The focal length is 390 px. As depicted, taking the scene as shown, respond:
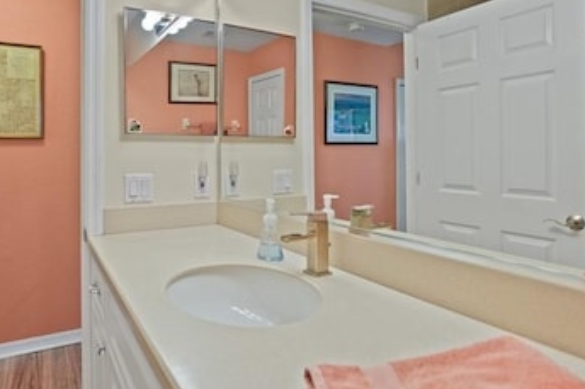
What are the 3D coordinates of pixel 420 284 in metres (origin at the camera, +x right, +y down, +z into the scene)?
(0.26, 0.18, 0.91)

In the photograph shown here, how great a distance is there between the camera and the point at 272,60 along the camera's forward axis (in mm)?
1425

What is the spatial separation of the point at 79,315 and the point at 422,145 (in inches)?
93.4

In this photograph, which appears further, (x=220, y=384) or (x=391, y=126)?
(x=391, y=126)

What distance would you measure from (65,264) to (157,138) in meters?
1.37

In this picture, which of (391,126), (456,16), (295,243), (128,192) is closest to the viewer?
(456,16)

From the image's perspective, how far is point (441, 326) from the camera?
772mm

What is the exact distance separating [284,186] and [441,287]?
0.64m

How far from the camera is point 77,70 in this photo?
224 centimetres

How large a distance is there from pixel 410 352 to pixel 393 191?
0.44 meters

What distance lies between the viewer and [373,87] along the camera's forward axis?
3.47 feet

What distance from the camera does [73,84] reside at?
7.38 ft

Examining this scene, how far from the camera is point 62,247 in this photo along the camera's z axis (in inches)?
91.3

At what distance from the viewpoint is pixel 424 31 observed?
0.90 meters

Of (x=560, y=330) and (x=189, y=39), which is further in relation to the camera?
(x=189, y=39)

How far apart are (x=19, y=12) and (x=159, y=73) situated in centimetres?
131

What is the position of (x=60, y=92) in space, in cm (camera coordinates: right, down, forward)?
(-145, -64, 221)

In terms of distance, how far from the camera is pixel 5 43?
199cm

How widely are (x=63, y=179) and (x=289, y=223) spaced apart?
5.62 ft

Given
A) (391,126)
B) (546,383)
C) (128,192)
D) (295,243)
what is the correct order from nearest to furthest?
(546,383), (391,126), (295,243), (128,192)

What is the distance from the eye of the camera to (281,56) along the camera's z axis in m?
1.39

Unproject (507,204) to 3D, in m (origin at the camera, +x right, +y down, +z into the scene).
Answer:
(0.39, 0.01, 0.81)

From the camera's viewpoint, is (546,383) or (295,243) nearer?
(546,383)
